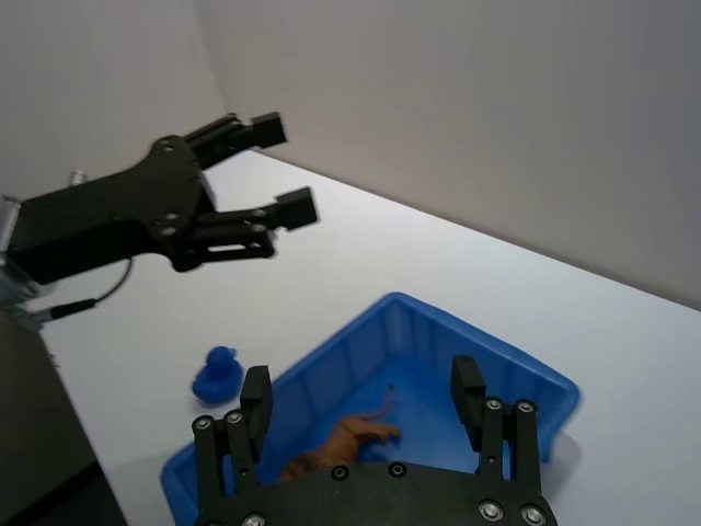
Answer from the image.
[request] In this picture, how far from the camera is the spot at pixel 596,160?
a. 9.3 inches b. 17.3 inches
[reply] b. 17.3 inches
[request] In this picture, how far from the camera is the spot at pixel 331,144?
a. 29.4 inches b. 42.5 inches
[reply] a. 29.4 inches
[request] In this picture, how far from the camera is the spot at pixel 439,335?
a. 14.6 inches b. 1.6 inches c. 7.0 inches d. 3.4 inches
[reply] a. 14.6 inches
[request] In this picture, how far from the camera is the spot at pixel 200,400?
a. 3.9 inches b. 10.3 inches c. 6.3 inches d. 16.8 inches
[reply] d. 16.8 inches
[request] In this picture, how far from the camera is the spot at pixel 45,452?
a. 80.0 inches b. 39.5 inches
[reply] b. 39.5 inches
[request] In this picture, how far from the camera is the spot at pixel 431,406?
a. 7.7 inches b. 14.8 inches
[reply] b. 14.8 inches
